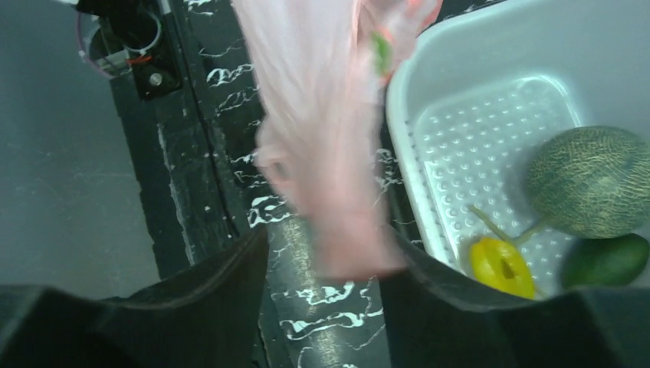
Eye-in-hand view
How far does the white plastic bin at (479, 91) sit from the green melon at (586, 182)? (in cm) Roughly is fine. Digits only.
18
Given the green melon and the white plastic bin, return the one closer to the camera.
green melon
